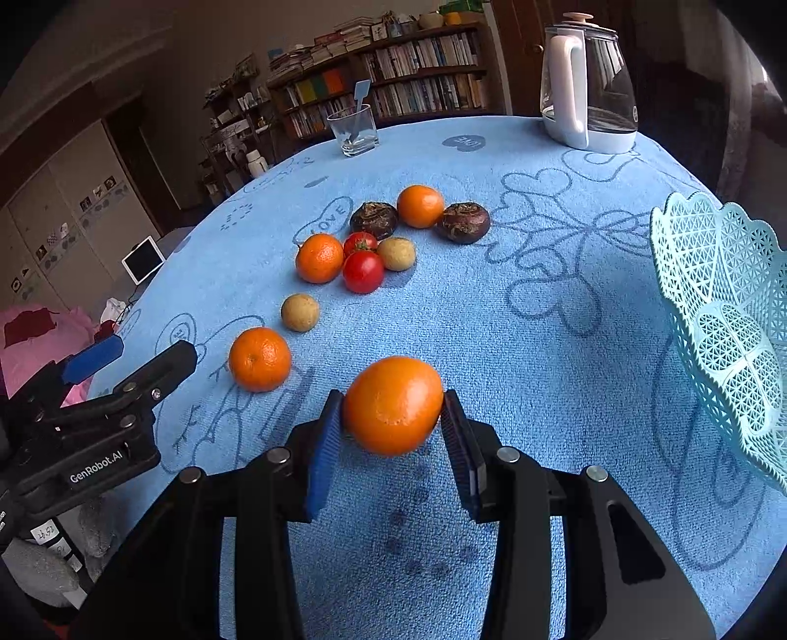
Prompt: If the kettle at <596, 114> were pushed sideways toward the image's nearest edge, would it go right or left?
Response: right

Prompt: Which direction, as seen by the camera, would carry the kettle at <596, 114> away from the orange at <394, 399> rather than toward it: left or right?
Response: right

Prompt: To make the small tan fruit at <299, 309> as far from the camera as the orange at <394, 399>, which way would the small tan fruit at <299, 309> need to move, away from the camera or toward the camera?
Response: toward the camera

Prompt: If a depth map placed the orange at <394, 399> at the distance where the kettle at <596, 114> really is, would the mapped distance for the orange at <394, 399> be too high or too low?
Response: too high

